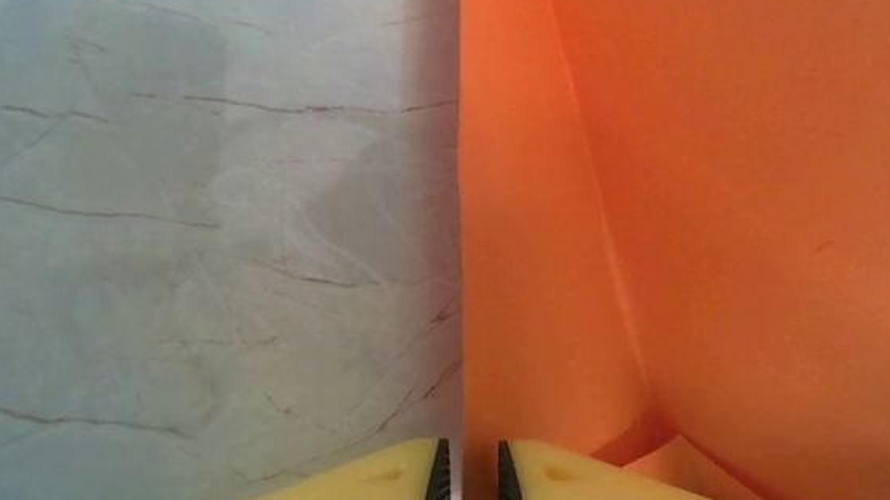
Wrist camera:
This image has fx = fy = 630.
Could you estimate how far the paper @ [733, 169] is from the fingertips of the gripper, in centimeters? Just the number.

6.0

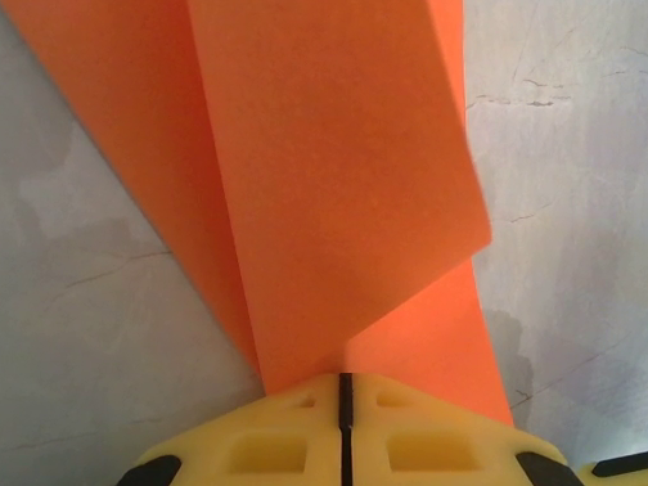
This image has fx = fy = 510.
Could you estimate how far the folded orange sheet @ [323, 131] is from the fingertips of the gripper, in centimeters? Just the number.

5.0

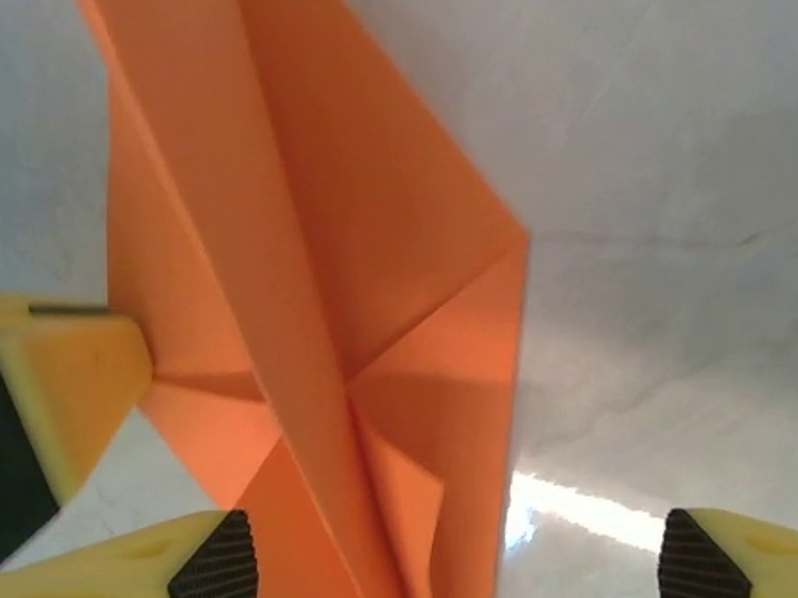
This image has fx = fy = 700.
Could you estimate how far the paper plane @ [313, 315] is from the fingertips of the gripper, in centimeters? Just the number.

7.0

